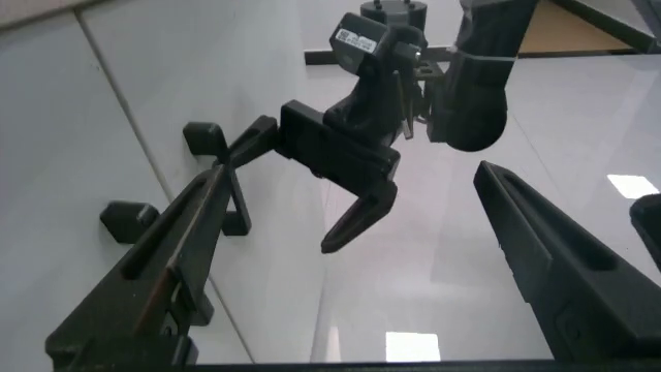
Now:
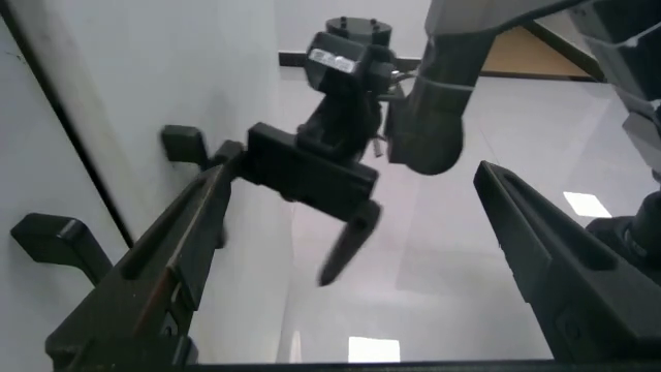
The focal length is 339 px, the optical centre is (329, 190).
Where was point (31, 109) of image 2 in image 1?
[109, 112]
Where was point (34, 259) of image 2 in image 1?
[117, 241]
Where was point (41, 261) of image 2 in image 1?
[122, 242]
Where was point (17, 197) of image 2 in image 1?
[102, 187]
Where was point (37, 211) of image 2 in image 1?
[118, 199]
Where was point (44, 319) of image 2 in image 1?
hidden
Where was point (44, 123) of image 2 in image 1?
[119, 124]
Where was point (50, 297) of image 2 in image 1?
hidden
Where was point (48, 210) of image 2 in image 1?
[124, 199]
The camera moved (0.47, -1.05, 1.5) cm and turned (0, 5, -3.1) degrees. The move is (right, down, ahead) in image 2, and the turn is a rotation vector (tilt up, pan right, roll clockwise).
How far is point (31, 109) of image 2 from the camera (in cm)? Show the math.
Same point in image 1: (109, 112)
Lens distortion: small
Corrected for the turn = (109, 112) rotated by (0, -5, 3.1) degrees = (69, 94)
Parallax in x = 69 - 31 = 38 px
Pixels from centre = 69 - 329 = -260 px
Depth = (focal length * move right - pixels from centre * move ahead) / parallax = (339 * 0.47 - (-260) * 1.5) / 38 = (159.33 - (-390)) / 38 = 549.33 / 38 = 14.5 cm
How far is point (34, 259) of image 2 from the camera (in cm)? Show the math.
Same point in image 1: (117, 241)
Lens distortion: small
Corrected for the turn = (117, 241) rotated by (0, -5, 3.1) degrees = (71, 231)
Parallax in x = 71 - 34 = 37 px
Pixels from centre = 71 - 329 = -258 px
Depth = (focal length * move right - pixels from centre * move ahead) / parallax = (339 * 0.47 - (-258) * 1.5) / 37 = (159.33 - (-387)) / 37 = 546.33 / 37 = 14.8 cm
